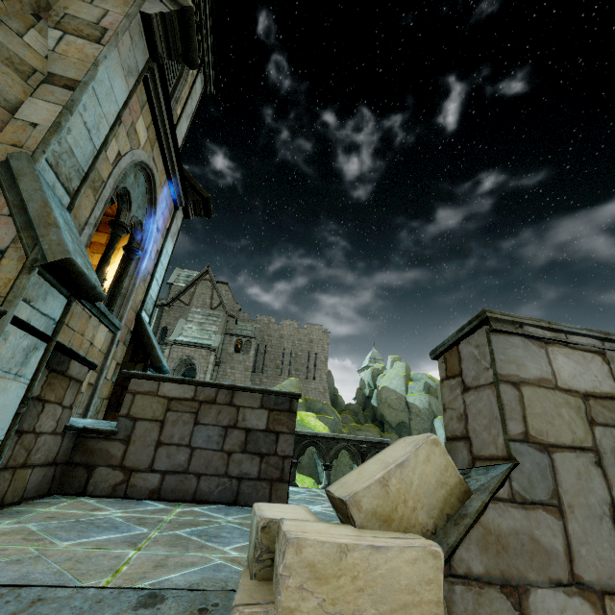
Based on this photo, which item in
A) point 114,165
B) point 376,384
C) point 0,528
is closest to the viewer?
point 0,528

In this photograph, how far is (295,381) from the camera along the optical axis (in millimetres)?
27344

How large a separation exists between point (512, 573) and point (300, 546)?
1049mm

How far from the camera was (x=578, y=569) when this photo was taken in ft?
5.02

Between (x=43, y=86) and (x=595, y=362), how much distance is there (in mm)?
6123

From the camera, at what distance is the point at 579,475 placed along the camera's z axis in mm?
1723

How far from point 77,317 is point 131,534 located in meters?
3.27

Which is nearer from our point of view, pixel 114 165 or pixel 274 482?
pixel 274 482

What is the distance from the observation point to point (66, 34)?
4.09 meters

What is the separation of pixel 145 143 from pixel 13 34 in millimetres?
2274

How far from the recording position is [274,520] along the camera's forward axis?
158cm

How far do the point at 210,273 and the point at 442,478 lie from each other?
124ft

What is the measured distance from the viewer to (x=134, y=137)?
5344 mm

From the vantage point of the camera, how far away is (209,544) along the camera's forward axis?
2.56m

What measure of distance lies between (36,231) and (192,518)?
3.31 meters

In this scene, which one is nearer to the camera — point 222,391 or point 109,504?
point 109,504

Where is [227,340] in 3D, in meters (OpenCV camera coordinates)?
(-9.12, 3.77, 34.94)

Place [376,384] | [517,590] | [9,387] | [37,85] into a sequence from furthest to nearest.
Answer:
[376,384] → [37,85] → [9,387] → [517,590]

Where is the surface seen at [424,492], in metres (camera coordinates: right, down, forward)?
(0.63, 1.00, 1.65)

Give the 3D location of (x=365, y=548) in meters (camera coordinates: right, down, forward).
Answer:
(0.25, 1.03, 1.31)

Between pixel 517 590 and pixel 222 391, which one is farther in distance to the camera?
pixel 222 391

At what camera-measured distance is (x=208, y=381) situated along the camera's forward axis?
477 cm

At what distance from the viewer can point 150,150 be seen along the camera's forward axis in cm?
608
